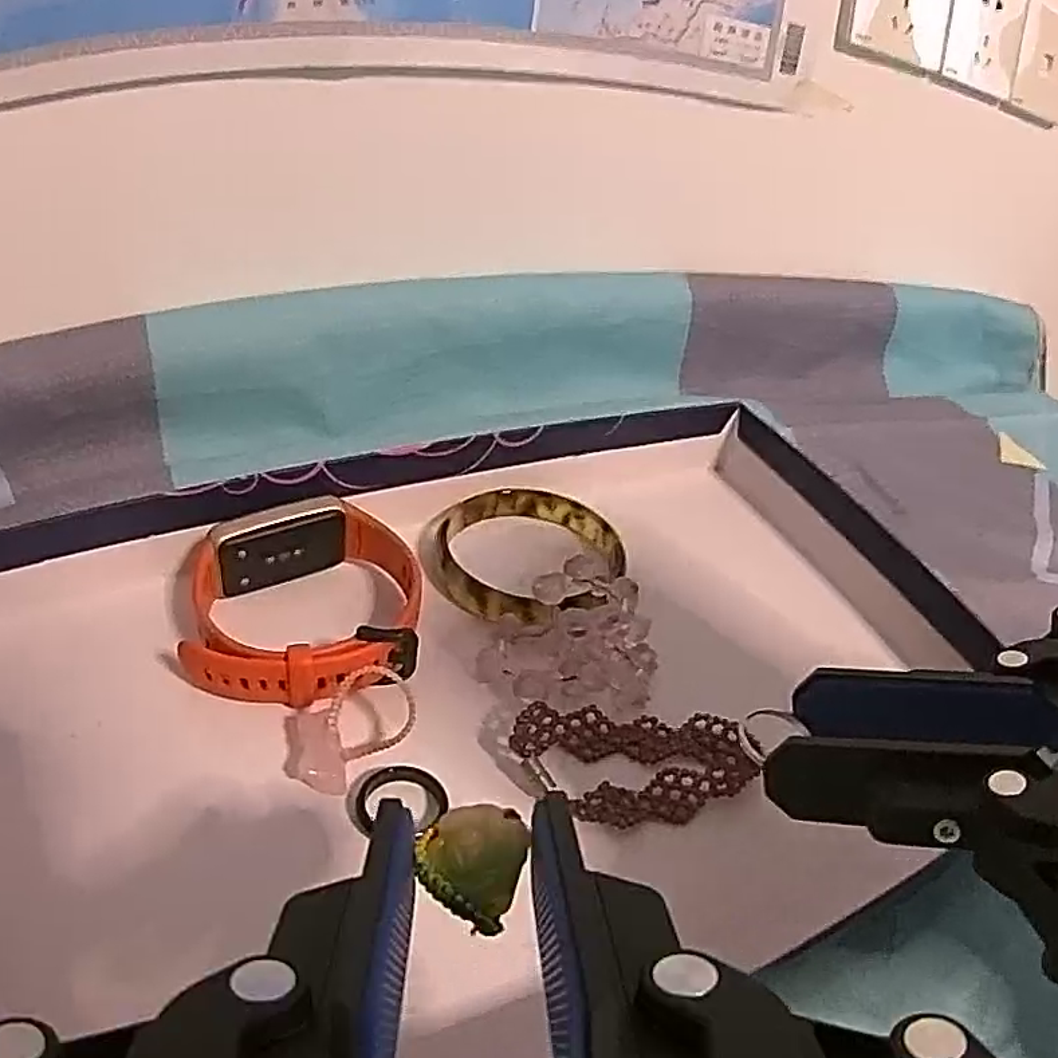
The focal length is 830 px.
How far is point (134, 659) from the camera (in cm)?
22.0
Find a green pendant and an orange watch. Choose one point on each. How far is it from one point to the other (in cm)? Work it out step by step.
Green pendant: pixel (471, 856), depth ≈ 12.5 cm
Orange watch: pixel (276, 547), depth ≈ 23.7 cm
Gap in the image plane ≈ 8.0 cm
Depth gap = 23.7 - 12.5 = 11.2 cm
Distance = √(gap in the image plane² + depth gap²) = √(8.0² + 11.2²) = 13.8 cm
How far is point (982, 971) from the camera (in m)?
0.170
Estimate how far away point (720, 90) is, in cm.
32.2
